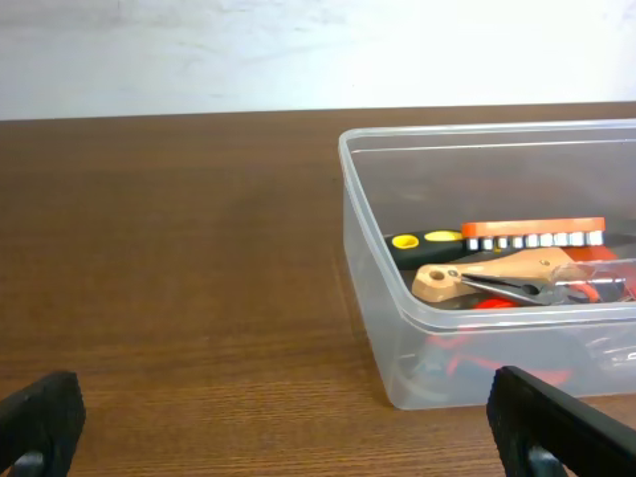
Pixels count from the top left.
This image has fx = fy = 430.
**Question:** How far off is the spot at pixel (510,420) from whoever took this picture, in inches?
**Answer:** About 3.6 inches

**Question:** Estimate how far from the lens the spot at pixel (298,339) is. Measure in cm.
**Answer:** About 29.4 centimeters

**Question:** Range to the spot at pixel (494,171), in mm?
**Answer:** About 356 millimeters

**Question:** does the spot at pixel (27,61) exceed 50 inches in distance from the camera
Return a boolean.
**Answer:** False

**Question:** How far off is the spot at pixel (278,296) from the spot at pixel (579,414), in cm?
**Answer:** About 26.3 centimeters

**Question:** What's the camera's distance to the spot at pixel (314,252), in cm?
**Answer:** About 36.5 centimeters

